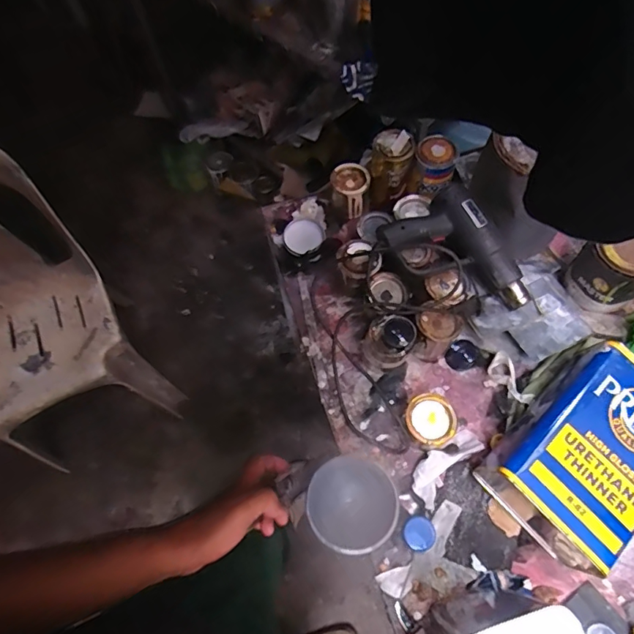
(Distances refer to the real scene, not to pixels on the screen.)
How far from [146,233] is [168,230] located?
84 mm

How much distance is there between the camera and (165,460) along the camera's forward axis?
1438 mm

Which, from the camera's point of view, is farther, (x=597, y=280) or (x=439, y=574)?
(x=597, y=280)

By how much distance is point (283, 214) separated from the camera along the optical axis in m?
0.919

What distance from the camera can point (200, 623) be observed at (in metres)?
0.453

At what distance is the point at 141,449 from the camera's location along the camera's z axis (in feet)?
4.961

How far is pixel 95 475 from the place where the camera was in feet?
4.948

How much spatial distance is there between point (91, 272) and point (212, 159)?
72.6 centimetres

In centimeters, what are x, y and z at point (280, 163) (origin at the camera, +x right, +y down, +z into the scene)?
(-13.1, -54.5, 167.1)

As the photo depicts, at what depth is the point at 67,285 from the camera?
1.293m

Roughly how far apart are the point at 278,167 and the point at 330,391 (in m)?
1.129

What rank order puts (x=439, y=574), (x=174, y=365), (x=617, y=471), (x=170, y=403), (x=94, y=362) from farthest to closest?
(x=174, y=365) → (x=170, y=403) → (x=94, y=362) → (x=439, y=574) → (x=617, y=471)

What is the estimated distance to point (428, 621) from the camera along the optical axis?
2.024ft

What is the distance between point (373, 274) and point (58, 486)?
4.254 feet

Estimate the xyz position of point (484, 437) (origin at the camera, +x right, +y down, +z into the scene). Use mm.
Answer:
(255, 183, 717)

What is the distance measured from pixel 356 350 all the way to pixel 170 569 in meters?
0.454

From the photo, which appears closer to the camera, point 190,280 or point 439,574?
point 439,574

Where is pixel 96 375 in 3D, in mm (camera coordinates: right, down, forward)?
(-515, 138, 1098)

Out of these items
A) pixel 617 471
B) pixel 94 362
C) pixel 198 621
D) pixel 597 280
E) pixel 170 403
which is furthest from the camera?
pixel 170 403

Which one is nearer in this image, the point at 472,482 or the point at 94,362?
the point at 472,482

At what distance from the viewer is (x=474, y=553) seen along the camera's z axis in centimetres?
65.0

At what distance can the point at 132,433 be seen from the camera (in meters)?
1.523

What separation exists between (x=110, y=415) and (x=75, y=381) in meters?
0.461
